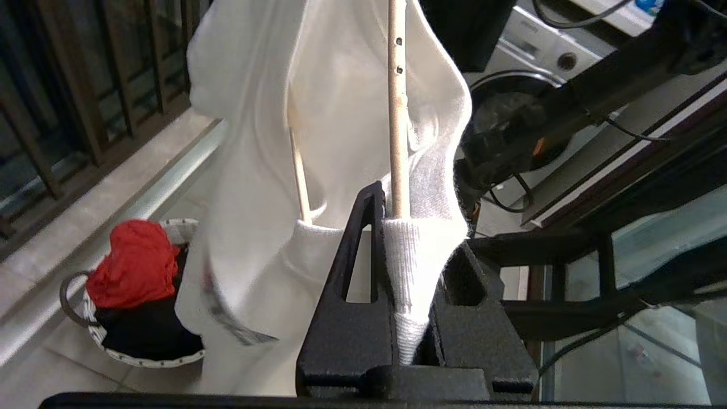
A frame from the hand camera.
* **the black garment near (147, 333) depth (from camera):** 31.6 inches
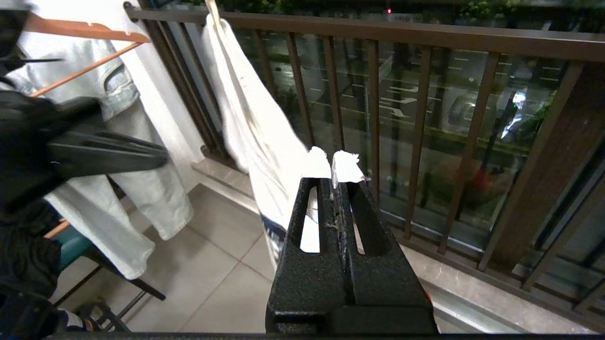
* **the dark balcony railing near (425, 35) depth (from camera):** 23.5 inches
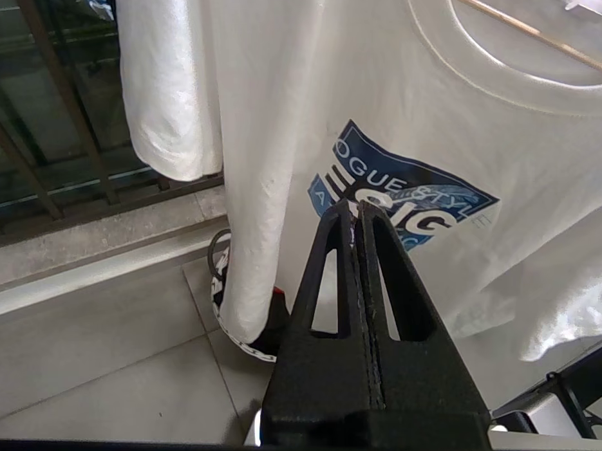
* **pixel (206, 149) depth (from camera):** 14.6 inches
